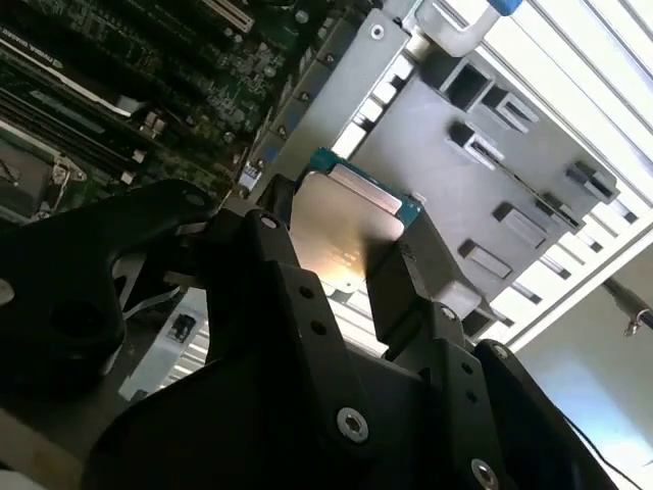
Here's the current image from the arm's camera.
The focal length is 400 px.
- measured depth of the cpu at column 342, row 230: 14cm.
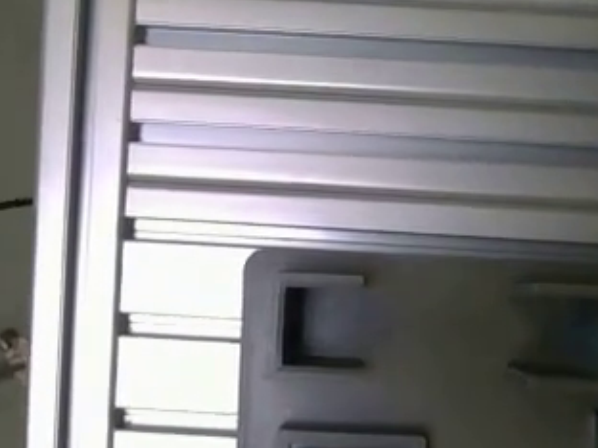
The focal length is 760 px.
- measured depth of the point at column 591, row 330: 28cm.
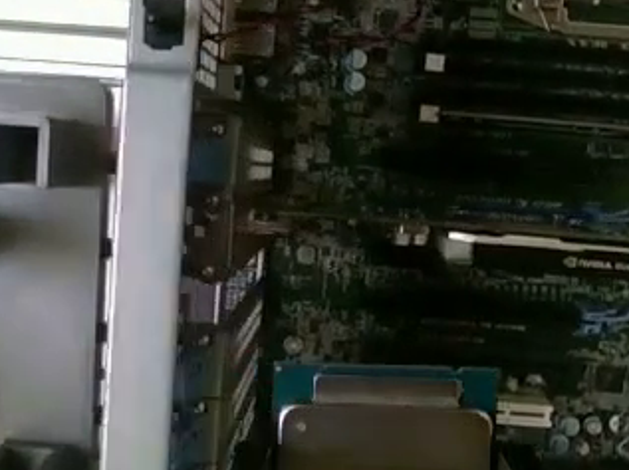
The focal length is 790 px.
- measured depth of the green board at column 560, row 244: 26cm.
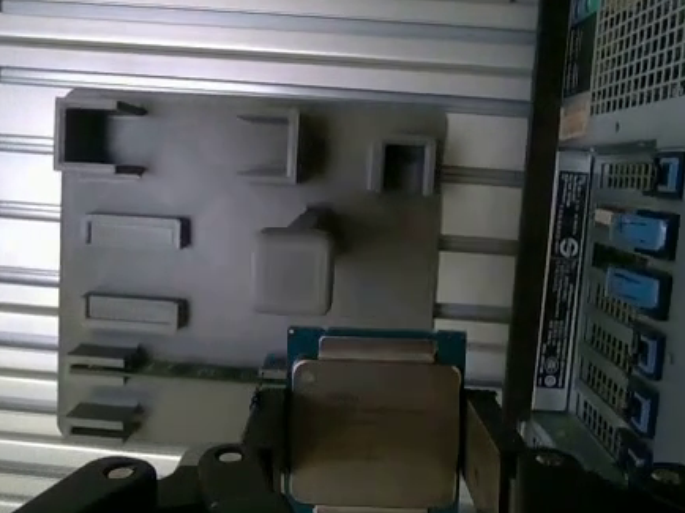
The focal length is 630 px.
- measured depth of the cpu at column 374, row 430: 16cm.
